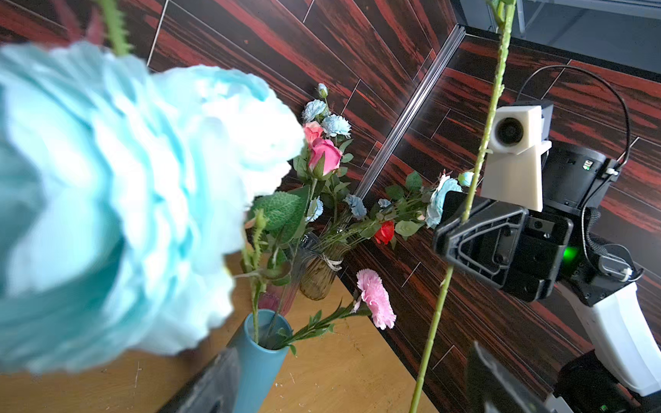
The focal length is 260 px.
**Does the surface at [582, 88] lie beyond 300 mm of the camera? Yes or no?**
Yes

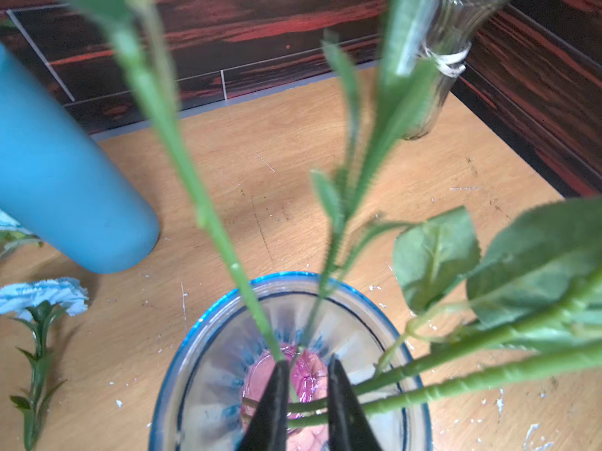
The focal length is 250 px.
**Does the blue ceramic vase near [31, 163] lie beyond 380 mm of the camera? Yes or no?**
No

